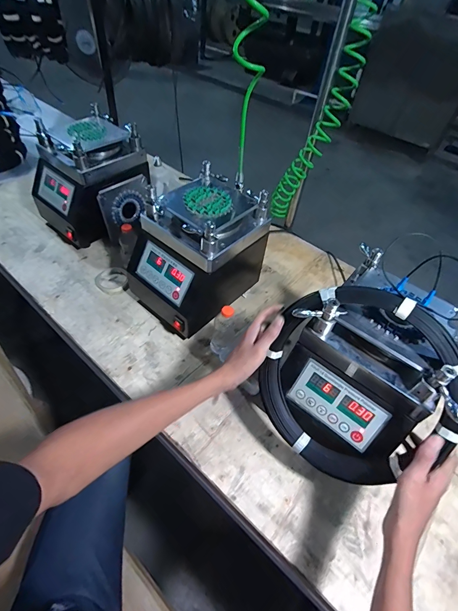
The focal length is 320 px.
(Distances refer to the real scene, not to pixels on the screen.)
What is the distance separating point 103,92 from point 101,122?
59.4 cm

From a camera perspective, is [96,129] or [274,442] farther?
[96,129]

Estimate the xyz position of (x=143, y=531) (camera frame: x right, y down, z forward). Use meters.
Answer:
(-0.301, 0.792, 1.113)

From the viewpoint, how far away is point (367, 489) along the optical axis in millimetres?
593

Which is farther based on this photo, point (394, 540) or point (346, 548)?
point (346, 548)

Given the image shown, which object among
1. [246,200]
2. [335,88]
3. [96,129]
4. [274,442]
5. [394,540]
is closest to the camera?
[394,540]

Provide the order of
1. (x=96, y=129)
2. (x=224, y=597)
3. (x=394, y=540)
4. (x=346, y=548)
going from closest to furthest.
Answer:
(x=394, y=540) → (x=346, y=548) → (x=96, y=129) → (x=224, y=597)

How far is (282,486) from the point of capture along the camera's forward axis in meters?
0.589

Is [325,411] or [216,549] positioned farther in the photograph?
[216,549]

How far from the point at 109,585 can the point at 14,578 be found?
0.661 ft

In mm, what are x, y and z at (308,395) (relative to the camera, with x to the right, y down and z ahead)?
(142, 161, 567)

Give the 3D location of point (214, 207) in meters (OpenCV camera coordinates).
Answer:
(-0.030, -0.210, 0.677)

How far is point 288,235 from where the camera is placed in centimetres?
109.5

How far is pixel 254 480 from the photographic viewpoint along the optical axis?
1.942ft

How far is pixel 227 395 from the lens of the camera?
0.696 meters

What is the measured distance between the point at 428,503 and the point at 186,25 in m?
1.627

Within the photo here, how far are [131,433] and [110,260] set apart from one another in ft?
2.117

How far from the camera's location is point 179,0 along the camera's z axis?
1.170m

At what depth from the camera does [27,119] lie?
142.7 cm

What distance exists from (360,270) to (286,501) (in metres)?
0.450

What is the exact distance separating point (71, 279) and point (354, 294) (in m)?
0.760

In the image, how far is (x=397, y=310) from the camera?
46.5cm

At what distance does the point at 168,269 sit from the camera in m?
0.716
